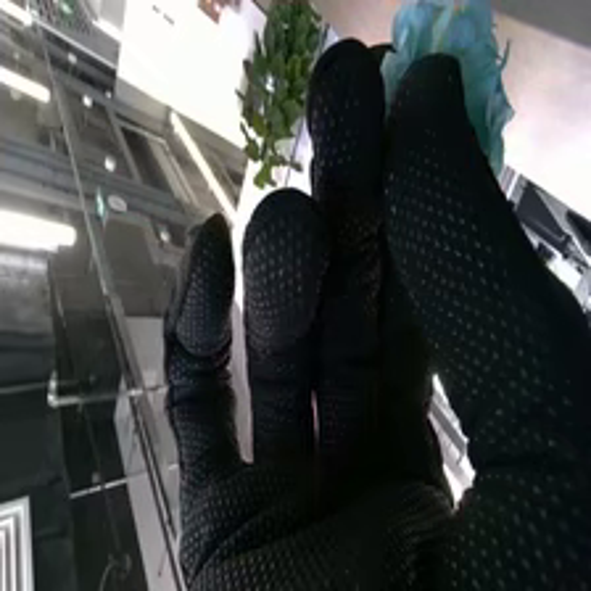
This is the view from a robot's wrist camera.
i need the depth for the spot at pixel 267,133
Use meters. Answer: 2.93 m.
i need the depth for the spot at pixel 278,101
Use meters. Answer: 2.65 m.
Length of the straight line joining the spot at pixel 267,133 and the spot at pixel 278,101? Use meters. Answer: 0.31 m.
